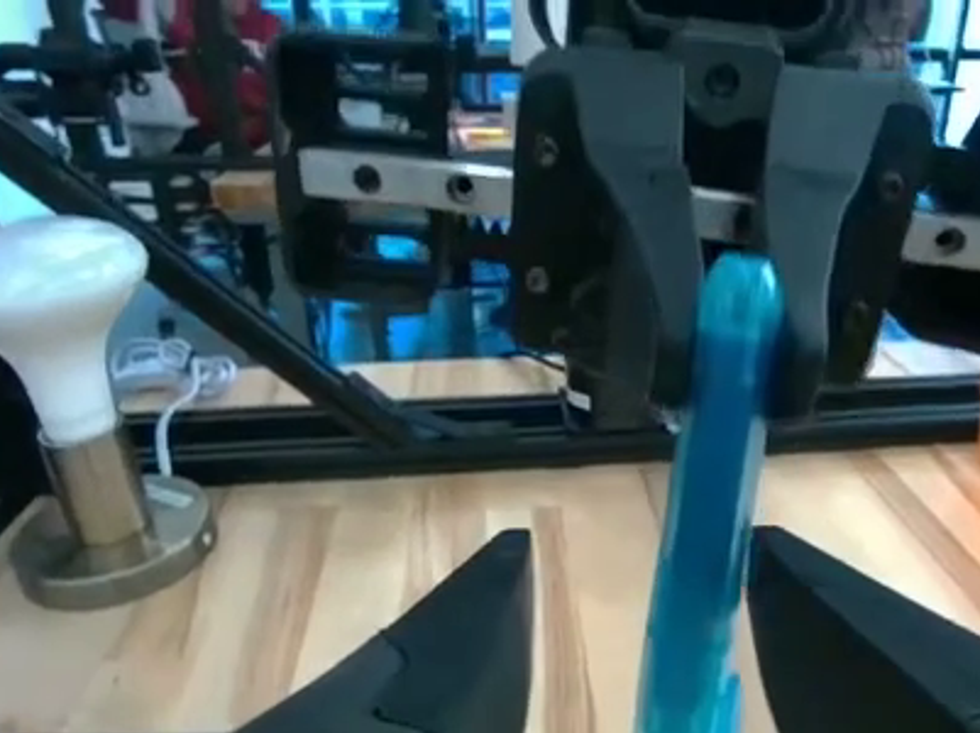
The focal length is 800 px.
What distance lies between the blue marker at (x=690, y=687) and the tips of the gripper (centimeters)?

1.6

